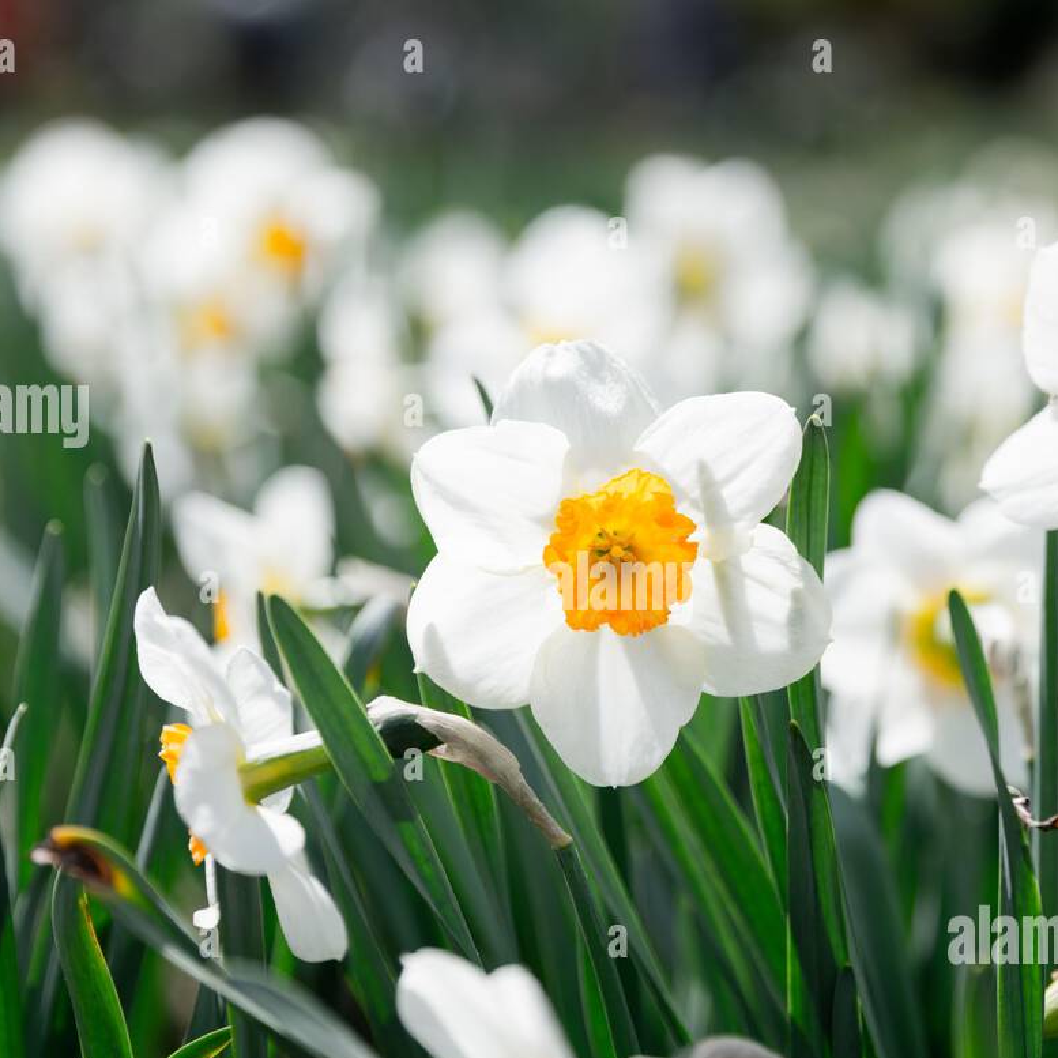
1. In this image, is the green stem at pixel (x=1050, y=725) over 100 cm away from the camera? Return a boolean.
False
2. In this image, is the point at (x=236, y=914) over 100 cm away from the camera? Return a boolean.
False
3. In this image, is the white petal at pixel (x=488, y=1024) over 30 cm away from the camera? Return a boolean.
True
4. In this image, is the point at (x=569, y=644) over 20 cm away from the camera? Return a boolean.
True
5. In this image, is the point at (x=565, y=644) over 90 cm away from the camera? Return a boolean.
False
6. In this image, is the point at (x=817, y=929) over 20 cm away from the camera? Return a boolean.
True
